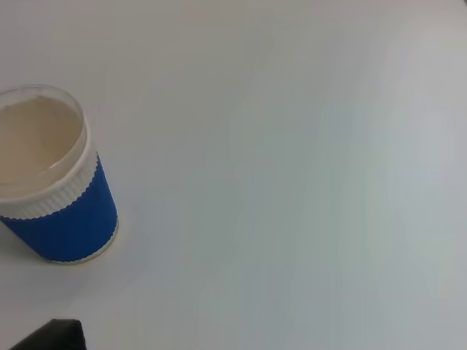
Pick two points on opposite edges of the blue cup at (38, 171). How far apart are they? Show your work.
Physical size ~ 11.4 cm
Edges: (10, 89), (70, 264)
Apparent size = sqrt((70 - 10)**2 + (264 - 89)**2) = 185 px
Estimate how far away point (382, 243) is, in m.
0.412
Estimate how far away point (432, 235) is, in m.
0.415
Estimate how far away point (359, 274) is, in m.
0.398
